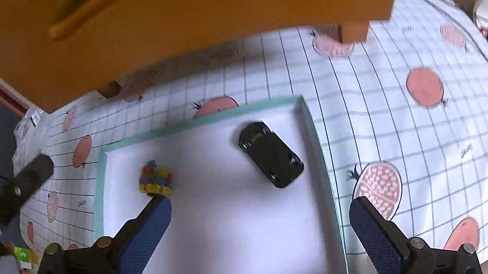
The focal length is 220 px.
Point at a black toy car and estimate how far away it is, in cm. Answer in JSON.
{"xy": [281, 165], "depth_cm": 20.5}
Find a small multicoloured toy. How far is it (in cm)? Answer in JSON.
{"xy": [154, 179], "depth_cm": 23.1}
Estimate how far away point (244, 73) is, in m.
0.307
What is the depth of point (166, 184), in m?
0.238
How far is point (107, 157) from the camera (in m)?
0.286
